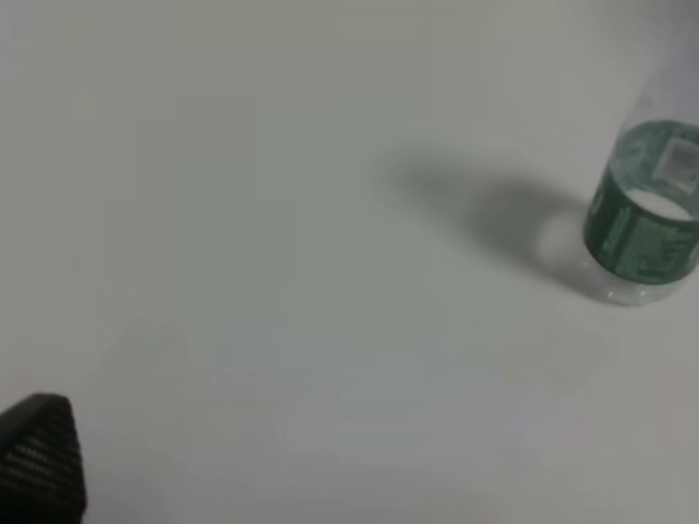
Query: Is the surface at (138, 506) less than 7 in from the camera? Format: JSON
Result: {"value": false}
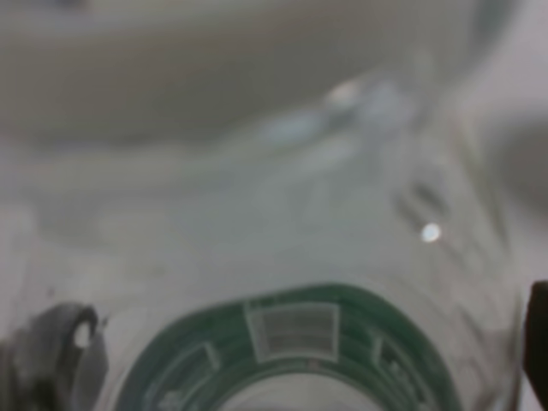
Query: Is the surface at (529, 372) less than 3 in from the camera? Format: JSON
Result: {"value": false}
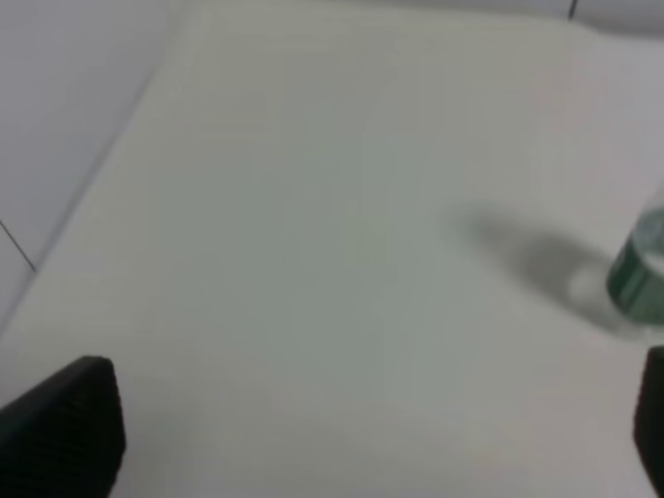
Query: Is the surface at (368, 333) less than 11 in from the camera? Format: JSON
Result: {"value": false}
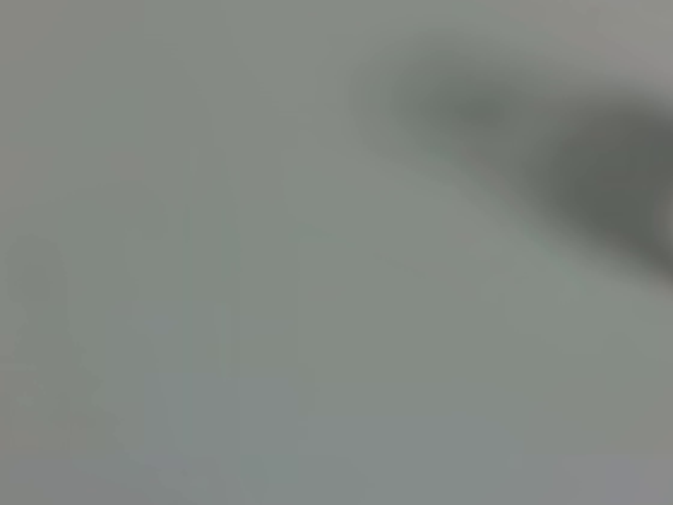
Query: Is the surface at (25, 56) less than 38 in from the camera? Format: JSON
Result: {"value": true}
